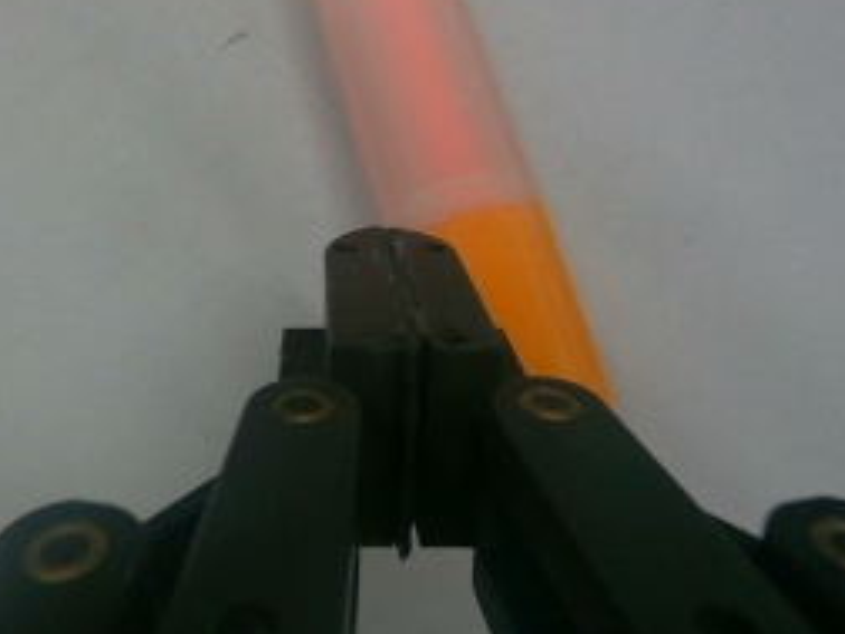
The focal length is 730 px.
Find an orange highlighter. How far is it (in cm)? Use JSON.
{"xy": [444, 155], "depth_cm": 12.2}
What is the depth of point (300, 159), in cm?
13.6
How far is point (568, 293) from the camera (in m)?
0.116
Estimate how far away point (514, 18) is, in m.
0.146
